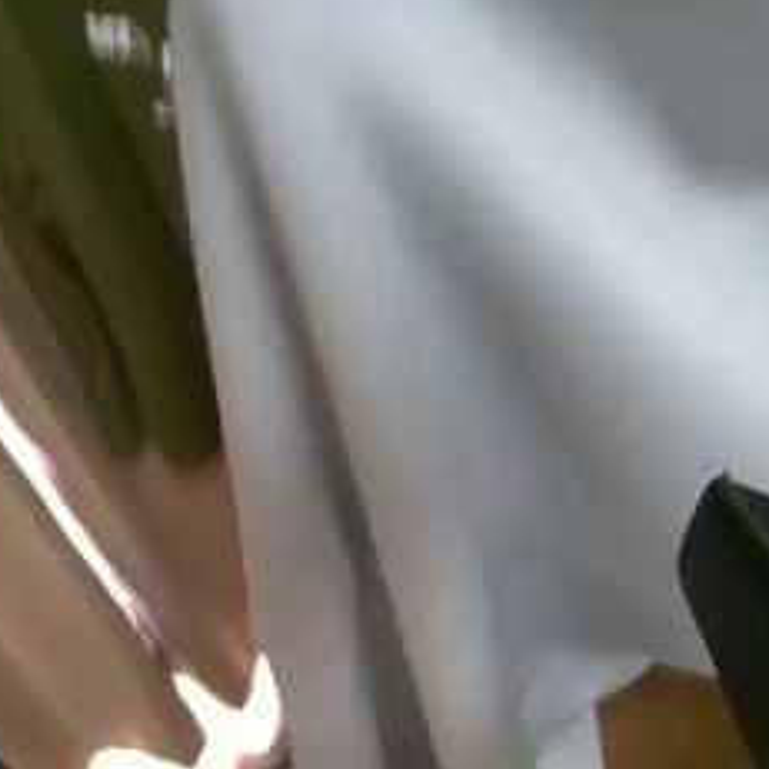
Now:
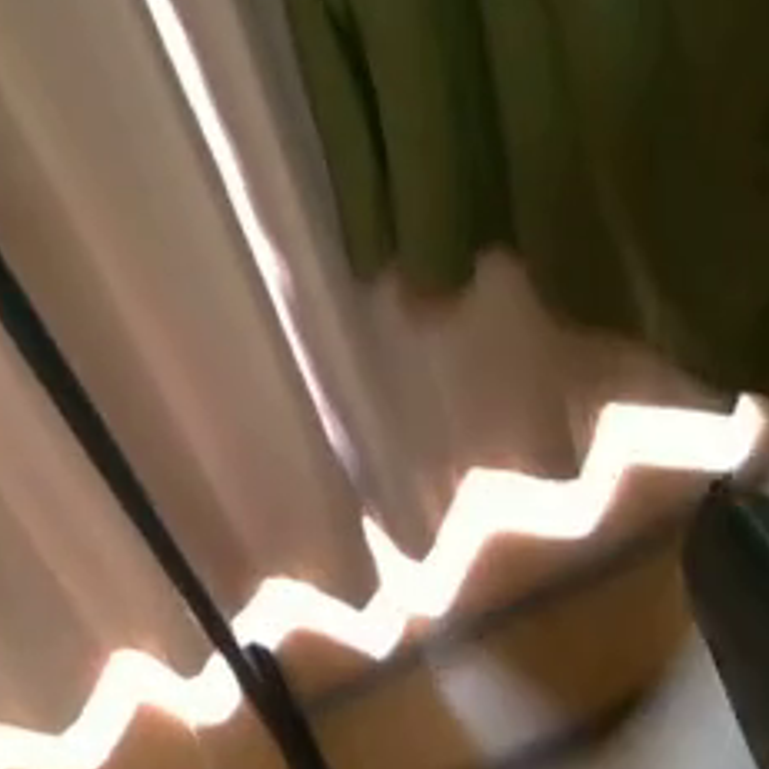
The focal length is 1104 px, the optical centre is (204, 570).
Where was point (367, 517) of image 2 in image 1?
[179, 675]
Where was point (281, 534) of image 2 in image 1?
[99, 706]
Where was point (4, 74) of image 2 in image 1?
out of view
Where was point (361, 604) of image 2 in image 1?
[190, 760]
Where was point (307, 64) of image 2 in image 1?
[31, 282]
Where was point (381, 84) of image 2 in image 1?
[98, 293]
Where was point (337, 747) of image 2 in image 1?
out of view
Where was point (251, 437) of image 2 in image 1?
[48, 620]
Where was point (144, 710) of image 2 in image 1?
out of view
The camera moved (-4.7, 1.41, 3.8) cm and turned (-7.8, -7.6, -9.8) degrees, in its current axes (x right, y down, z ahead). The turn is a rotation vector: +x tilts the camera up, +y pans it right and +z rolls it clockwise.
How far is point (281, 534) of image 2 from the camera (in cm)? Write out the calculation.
Match in image 1: (99, 706)
Lens distortion: small
Without the rotation = (99, 706) rotated by (7.8, 7.6, 9.8) degrees = (237, 548)
Disparity in x = 237 - 281 = -44 px
Pixels from centre = 237 - 204 = 33 px
Depth = (focal length * move right - pixels from centre * move ahead) / disparity = (1104 * (-4.7) - 33 * 3.8) / (-44) = (-5188.8 - 125.4) / (-44) = -5314.2 / (-44) = 120.8 cm
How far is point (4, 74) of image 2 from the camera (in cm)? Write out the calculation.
Match in image 1: out of view, so can't triangulate
Depth by eye ≈ 77.7 cm
